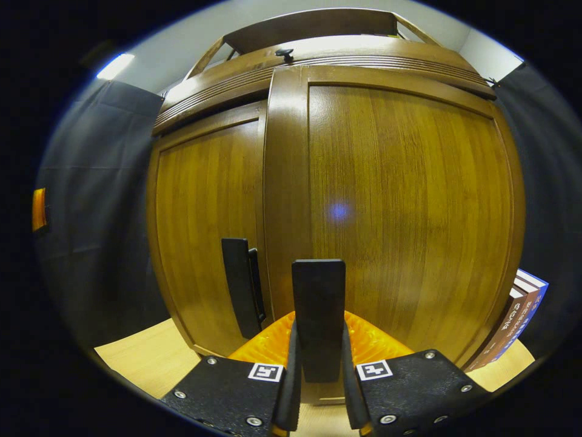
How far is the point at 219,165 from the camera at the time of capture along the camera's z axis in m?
0.234

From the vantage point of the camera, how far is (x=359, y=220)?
0.156 metres

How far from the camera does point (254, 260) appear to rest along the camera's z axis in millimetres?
211

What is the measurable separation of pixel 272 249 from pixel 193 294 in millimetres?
221

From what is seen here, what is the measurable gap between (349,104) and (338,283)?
173 mm

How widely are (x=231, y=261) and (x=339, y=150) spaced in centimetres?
16.1

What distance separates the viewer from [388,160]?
0.146m

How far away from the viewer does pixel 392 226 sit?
15.1 cm

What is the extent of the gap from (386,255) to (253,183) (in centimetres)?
16.8

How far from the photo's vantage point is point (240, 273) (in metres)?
0.189

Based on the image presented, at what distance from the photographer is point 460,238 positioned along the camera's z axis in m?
0.133

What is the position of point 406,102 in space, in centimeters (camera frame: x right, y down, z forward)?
(10.9, -13.3, 13.3)

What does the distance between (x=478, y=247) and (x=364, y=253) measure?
13.0cm

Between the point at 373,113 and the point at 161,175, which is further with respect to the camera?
the point at 161,175

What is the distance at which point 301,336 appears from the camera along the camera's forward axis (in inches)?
3.86

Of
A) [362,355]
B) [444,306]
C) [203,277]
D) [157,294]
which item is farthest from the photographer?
[157,294]

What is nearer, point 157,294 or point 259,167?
point 259,167

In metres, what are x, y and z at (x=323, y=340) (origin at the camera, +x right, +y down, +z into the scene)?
(0.018, 0.084, 0.096)

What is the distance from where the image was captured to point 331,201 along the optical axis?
0.520 ft

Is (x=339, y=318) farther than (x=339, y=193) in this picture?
No

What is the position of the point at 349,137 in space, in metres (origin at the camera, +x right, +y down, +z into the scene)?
(0.049, -0.081, 0.151)

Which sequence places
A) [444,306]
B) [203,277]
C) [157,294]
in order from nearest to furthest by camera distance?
1. [444,306]
2. [203,277]
3. [157,294]

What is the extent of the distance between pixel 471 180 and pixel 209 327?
0.451 metres
